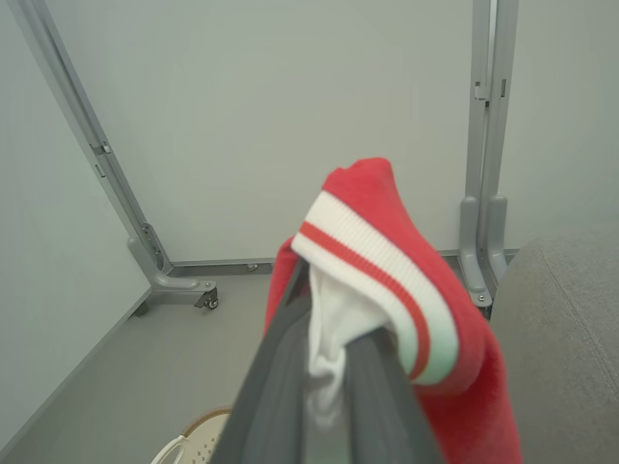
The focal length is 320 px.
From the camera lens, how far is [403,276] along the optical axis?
7.8 cm

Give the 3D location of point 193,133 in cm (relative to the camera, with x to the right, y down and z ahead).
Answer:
(-30.7, -26.3, 83.6)

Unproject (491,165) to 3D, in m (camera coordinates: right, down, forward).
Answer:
(0.426, -0.157, 0.727)

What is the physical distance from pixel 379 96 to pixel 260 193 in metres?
0.402

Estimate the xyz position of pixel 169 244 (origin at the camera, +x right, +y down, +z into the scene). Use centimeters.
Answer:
(-46.8, 4.2, 105.7)

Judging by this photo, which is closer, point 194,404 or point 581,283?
point 581,283

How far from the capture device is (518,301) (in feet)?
1.388

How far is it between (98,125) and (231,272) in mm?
591

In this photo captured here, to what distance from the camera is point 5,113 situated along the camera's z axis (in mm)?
617

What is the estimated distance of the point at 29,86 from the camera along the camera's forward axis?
662 mm

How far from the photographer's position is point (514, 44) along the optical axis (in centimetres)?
60.1

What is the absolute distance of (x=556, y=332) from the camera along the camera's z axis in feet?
1.099

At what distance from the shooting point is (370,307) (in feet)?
0.251

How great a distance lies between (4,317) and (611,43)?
1.291 meters

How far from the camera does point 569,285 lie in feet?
1.171

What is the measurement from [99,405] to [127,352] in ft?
0.510

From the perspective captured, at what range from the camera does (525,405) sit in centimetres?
36.3

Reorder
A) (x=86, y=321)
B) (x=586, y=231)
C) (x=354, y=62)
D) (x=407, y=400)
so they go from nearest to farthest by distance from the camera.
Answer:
(x=407, y=400) → (x=586, y=231) → (x=354, y=62) → (x=86, y=321)

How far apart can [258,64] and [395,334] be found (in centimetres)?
77.4

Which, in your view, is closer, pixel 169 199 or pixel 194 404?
pixel 194 404

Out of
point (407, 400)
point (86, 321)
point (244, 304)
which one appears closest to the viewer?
point (407, 400)

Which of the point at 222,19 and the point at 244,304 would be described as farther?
the point at 244,304

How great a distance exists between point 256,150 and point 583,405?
77.2 cm
